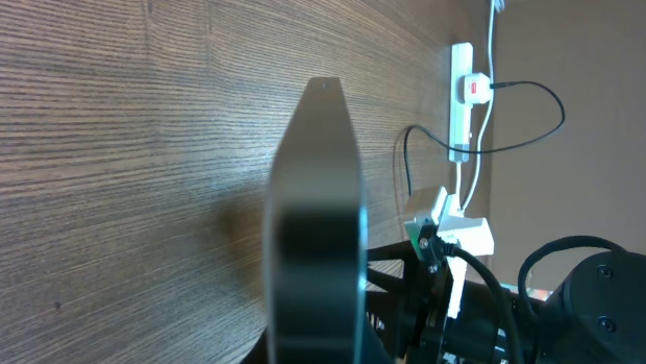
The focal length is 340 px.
nearer of the point at [619, 294] and the point at [283, 353] - The point at [283, 353]
larger camera distance the point at [72, 58] or the point at [157, 298] - The point at [157, 298]
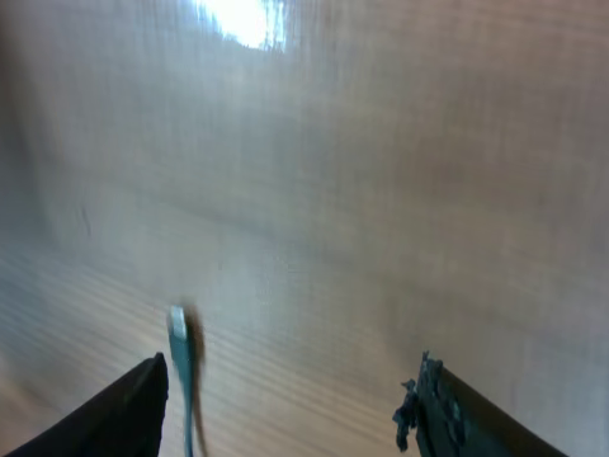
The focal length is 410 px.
nearer of the point at [145, 149] and the point at [492, 423] - The point at [492, 423]
larger camera distance the point at [183, 116] or the point at [579, 386] - The point at [183, 116]
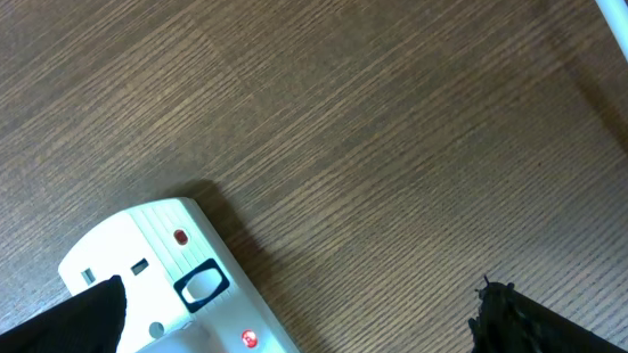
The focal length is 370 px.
nearer of the point at [595, 339] and the point at [119, 88] - The point at [595, 339]
